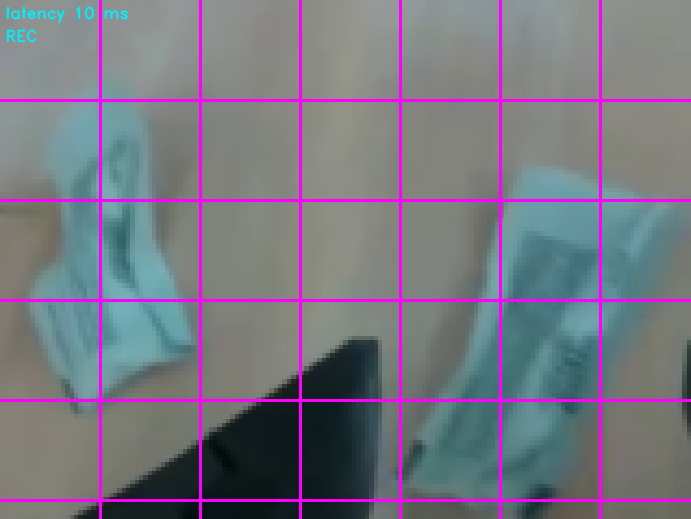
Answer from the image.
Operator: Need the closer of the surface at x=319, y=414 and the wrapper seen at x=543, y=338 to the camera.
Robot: the surface at x=319, y=414
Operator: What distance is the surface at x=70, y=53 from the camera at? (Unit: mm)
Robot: 186 millimeters
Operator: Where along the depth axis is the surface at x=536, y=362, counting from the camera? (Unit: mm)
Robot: 126 millimeters
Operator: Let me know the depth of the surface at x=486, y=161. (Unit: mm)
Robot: 149 millimeters
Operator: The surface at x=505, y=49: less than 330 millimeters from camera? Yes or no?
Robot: yes
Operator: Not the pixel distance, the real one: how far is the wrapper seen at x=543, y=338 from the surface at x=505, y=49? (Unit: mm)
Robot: 65 millimeters
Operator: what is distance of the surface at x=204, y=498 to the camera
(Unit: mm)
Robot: 65 millimeters
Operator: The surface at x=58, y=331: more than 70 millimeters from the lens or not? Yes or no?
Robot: yes
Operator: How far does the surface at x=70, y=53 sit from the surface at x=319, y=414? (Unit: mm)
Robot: 136 millimeters
